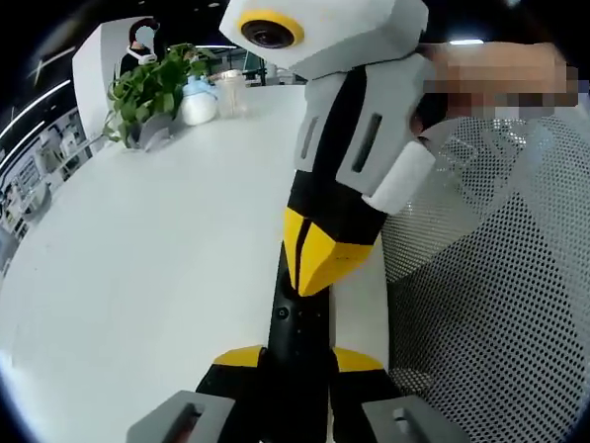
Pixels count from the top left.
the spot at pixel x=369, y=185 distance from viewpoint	0.072m
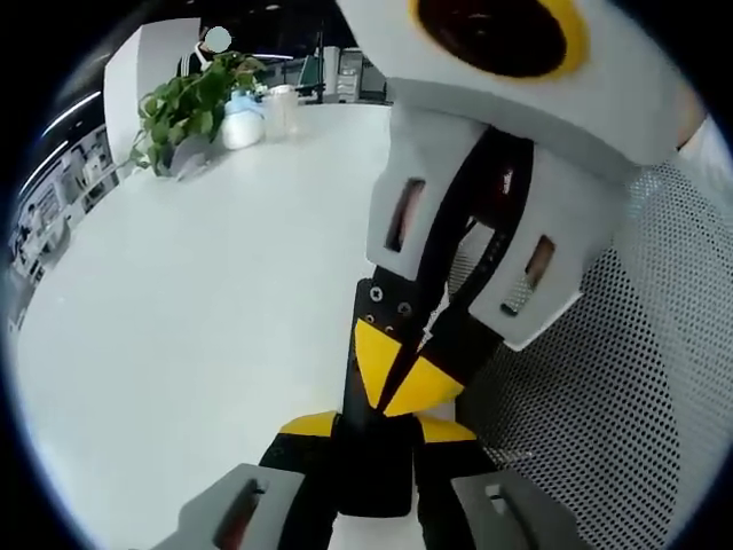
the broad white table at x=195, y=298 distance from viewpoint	0.156m
